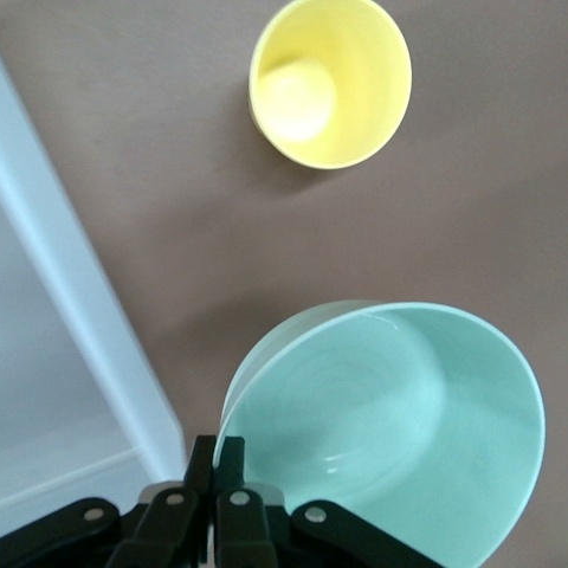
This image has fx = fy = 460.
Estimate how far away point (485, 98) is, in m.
0.305
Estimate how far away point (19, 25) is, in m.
0.257
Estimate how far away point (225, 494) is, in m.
0.119
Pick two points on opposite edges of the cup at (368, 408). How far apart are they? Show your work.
Physical size ≈ 10.5 cm
Edge pixels: (243, 363), (538, 469)
Size in pixels = sqrt((538 - 243)^2 + (469 - 363)^2) = 313 px
